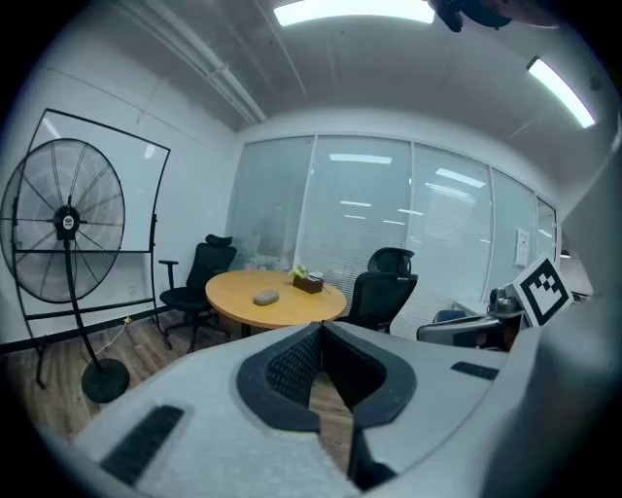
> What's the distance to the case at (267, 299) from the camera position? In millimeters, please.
about 719 mm
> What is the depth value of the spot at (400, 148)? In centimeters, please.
about 125 cm
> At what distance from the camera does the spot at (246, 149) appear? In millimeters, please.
about 1739 mm
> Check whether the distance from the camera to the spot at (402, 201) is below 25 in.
no
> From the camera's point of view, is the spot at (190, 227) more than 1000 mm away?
yes
